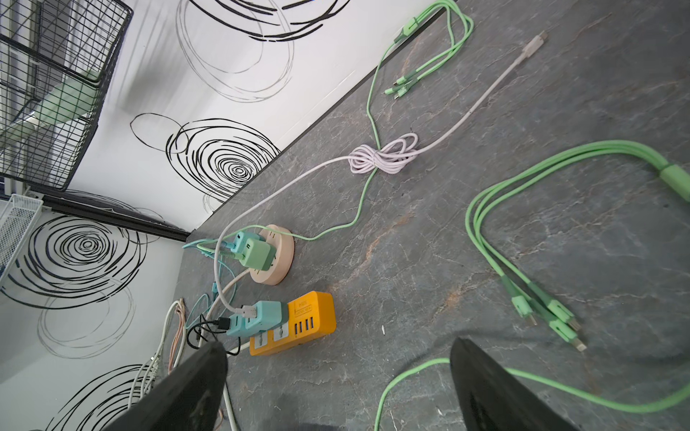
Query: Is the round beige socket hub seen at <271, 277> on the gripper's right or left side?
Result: left
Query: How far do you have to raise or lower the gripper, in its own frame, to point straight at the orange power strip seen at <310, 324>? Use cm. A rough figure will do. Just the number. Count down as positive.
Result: 17
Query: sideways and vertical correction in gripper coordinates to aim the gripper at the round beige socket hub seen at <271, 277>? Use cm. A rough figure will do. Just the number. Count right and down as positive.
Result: (-11, 19)
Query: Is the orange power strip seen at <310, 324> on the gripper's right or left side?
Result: left
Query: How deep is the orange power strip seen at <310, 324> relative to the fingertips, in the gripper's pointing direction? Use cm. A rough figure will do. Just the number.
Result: 16
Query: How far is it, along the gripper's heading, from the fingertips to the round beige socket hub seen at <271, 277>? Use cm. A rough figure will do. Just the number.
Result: 26
